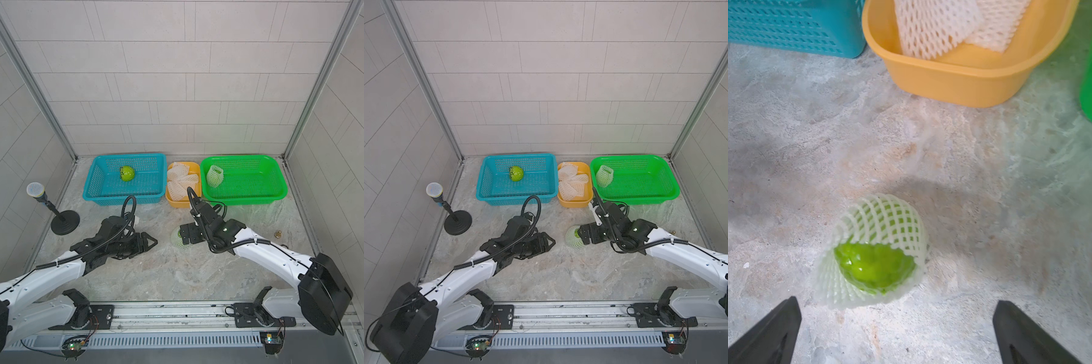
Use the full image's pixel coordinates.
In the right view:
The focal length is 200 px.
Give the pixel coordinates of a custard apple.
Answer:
[875, 267]

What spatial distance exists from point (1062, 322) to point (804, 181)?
0.950 ft

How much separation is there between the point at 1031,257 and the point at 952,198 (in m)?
0.09

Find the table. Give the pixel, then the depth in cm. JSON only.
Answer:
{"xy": [1023, 220], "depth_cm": 19.7}

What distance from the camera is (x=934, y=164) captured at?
22.1 cm

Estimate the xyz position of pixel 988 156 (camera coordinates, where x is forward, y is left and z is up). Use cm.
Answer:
(21.4, -7.8, 2.3)

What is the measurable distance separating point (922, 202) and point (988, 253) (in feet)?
0.26

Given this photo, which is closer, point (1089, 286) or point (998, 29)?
point (1089, 286)

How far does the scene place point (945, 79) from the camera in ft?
0.58

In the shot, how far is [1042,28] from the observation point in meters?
0.21

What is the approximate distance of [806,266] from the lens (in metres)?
0.22

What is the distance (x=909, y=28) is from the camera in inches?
8.31

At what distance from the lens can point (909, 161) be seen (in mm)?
226

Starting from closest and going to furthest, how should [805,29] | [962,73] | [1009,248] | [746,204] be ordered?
1. [962,73]
2. [1009,248]
3. [805,29]
4. [746,204]

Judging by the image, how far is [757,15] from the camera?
20.7 centimetres

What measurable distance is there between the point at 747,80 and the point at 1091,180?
438 mm

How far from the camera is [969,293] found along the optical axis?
7.53 inches

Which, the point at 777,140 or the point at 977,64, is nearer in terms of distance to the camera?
the point at 977,64

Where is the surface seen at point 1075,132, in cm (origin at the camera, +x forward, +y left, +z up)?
(20.4, -15.3, 4.3)
